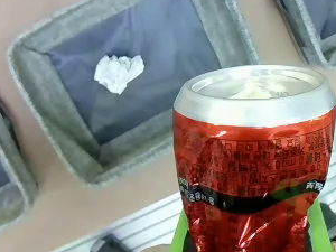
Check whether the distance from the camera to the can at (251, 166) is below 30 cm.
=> yes
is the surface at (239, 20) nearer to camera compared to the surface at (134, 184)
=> yes
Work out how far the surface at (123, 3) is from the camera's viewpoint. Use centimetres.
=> 54.0 cm
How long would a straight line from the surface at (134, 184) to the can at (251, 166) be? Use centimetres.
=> 52.5 cm
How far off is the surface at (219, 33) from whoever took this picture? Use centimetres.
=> 56.0 cm
